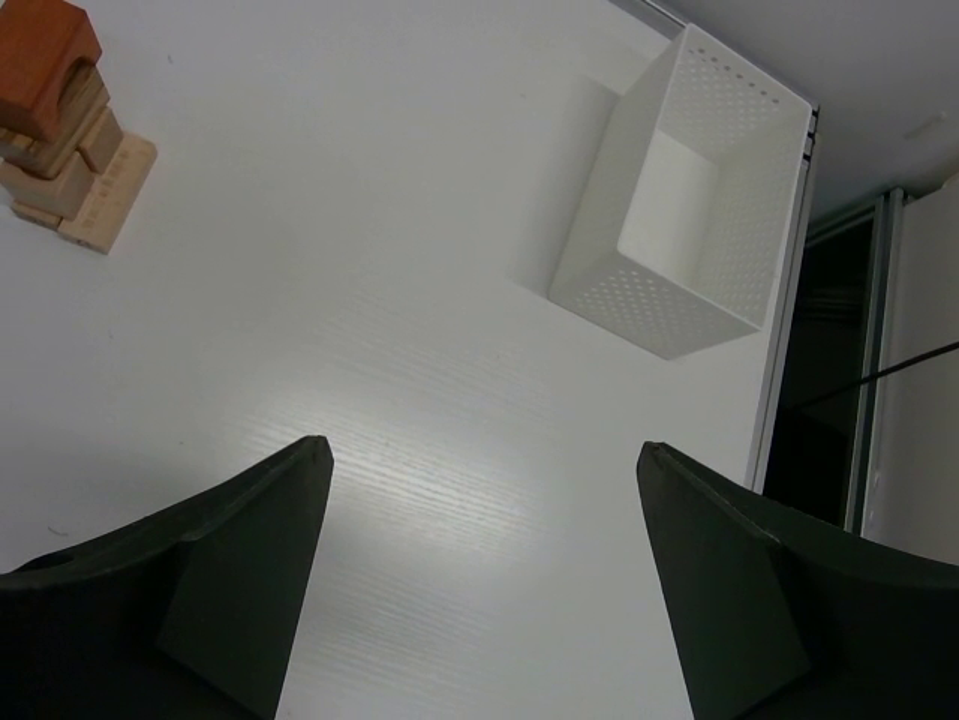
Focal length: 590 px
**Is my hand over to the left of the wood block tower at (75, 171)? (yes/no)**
no

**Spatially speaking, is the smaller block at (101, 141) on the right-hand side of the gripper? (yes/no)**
no

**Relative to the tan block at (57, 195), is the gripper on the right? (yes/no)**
yes

